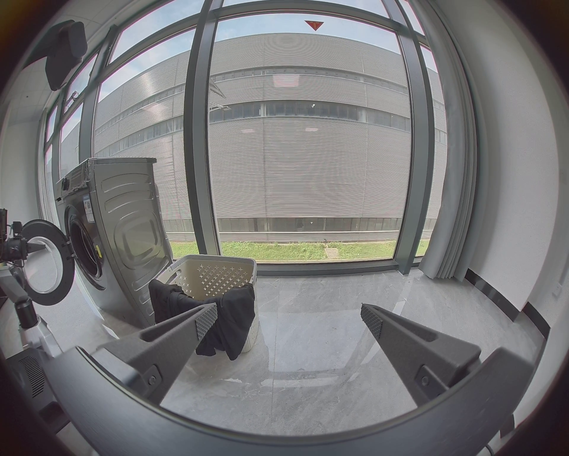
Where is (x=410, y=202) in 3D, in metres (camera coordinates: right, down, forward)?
(0.902, -0.182, 0.910)

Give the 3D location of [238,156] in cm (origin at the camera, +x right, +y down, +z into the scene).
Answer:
(-28.6, -43.4, 85.9)

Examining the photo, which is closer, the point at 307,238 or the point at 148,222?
the point at 148,222

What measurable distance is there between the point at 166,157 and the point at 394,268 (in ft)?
6.157

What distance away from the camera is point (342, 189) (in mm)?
928

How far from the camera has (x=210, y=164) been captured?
87.5 centimetres

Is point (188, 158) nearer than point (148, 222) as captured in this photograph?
No

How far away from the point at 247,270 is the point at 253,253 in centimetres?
43.6

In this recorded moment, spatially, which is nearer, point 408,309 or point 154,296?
point 154,296

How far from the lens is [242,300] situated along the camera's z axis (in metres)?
0.417

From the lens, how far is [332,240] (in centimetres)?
104.4

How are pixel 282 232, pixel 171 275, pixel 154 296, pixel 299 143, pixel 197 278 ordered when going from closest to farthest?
pixel 154 296, pixel 171 275, pixel 197 278, pixel 299 143, pixel 282 232

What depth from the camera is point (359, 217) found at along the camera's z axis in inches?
39.05

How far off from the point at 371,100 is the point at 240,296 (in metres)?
1.257

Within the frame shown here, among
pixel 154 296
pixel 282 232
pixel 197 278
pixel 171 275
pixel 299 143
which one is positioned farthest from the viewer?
pixel 282 232

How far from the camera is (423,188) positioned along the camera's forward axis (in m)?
0.775

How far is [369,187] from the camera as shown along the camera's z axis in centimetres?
92.4

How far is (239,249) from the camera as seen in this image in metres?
1.061

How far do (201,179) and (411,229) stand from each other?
1446 mm

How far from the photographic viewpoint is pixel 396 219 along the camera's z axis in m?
0.997

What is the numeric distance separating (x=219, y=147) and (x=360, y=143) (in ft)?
2.878

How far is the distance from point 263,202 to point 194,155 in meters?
0.495

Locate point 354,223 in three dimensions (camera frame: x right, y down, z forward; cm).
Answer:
(47.9, -3.3, 100.8)
